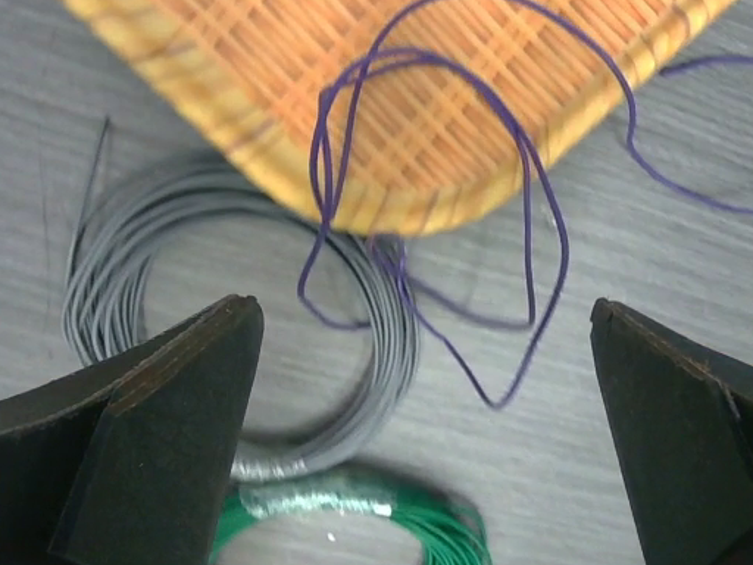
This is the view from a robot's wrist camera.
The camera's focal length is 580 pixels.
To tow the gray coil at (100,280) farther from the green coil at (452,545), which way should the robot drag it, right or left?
Left
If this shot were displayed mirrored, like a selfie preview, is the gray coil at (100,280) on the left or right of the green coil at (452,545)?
Right
